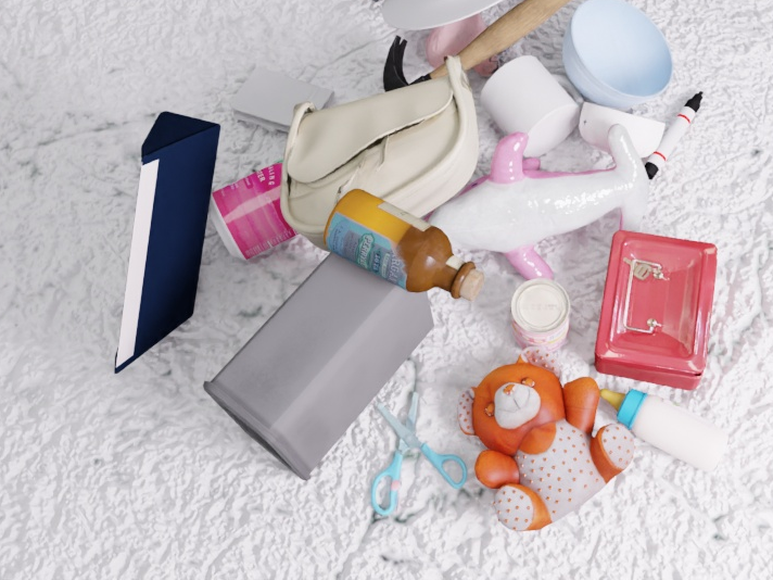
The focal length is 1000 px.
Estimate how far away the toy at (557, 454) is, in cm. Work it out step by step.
Endpoints: (489, 372), (582, 505)
Actual size: about 17.2 cm
Size in the image = sqrt((582 - 489)^2 + (505 - 372)^2) = 162 px
Distance = focal length * actual size / size in the image = 1000 * 17.2 / 162 = 106.2 cm
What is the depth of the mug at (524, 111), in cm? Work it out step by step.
Endpoints: (497, 69), (562, 141)
Actual size: about 12.2 cm
Size in the image = sqrt((562 - 497)^2 + (141 - 69)^2) = 97 px
Distance = focal length * actual size / size in the image = 1000 * 12.2 / 97 = 125.8 cm
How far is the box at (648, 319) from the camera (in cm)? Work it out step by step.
Endpoints: (668, 236), (646, 381)
Actual size: about 16.5 cm
Size in the image = sqrt((668 - 646)^2 + (381 - 236)^2) = 147 px
Distance = focal length * actual size / size in the image = 1000 * 16.5 / 147 = 112.2 cm
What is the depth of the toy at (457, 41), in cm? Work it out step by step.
Endpoints: (426, 58), (497, 58)
Actual size: about 9.3 cm
Size in the image = 497 - 426 = 71 px
Distance = focal length * actual size / size in the image = 1000 * 9.3 / 71 = 131.0 cm
